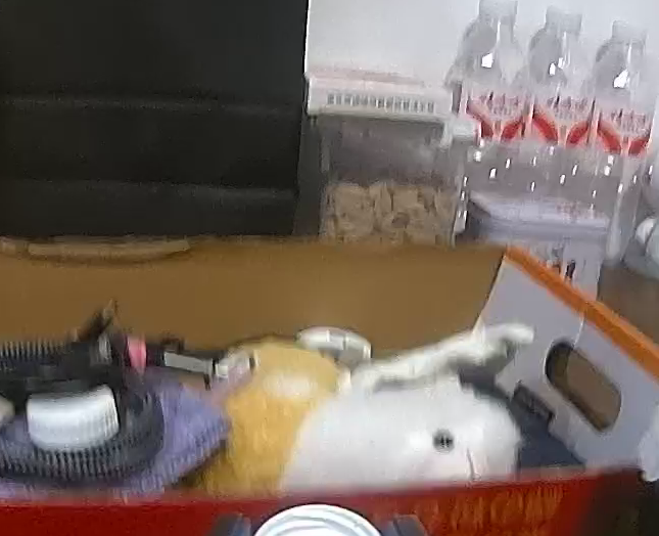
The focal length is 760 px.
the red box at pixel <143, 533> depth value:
7.2 inches
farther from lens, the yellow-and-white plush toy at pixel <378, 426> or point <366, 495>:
The yellow-and-white plush toy at pixel <378, 426>
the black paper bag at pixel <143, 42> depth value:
20.4 inches
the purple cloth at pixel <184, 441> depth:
9.2 inches
